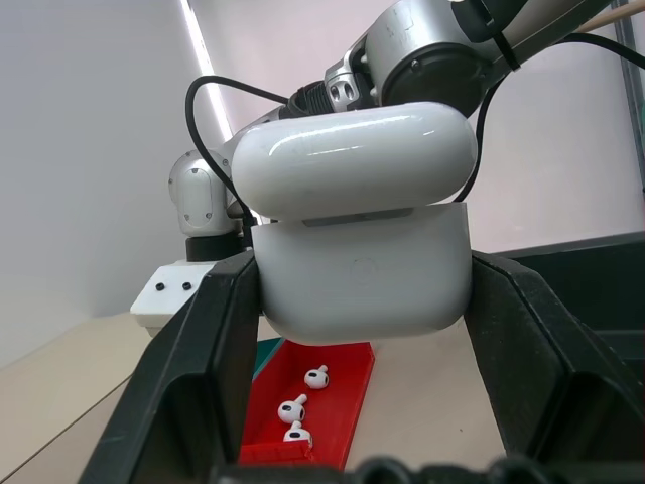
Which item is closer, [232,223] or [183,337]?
[183,337]

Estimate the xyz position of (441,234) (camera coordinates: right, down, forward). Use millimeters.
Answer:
(26, -2, 86)

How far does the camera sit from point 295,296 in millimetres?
91

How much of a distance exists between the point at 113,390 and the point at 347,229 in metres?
0.459

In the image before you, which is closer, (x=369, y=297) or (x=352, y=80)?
(x=369, y=297)

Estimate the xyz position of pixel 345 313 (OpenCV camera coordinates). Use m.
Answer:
(0.005, 0.016, 0.090)

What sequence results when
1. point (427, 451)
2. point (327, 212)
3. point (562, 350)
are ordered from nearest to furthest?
point (562, 350) → point (327, 212) → point (427, 451)

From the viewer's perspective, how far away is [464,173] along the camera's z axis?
80 mm

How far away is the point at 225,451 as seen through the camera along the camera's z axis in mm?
70

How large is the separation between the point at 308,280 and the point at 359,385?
0.237m

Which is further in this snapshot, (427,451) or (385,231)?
(427,451)

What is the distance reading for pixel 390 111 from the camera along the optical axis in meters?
0.079

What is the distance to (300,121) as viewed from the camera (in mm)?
82

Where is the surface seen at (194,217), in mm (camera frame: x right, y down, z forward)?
(-96, -19, 295)

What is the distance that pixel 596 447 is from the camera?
0.061 m

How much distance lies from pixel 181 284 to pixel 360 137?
228 millimetres

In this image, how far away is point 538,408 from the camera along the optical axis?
64 millimetres

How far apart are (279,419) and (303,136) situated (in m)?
0.258

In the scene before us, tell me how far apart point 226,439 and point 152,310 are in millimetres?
199

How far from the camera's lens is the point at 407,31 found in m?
0.230

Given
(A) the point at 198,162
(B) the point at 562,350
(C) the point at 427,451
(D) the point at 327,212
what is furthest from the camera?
(A) the point at 198,162

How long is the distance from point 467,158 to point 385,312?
0.120 feet

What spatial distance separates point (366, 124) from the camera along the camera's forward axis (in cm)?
7.8
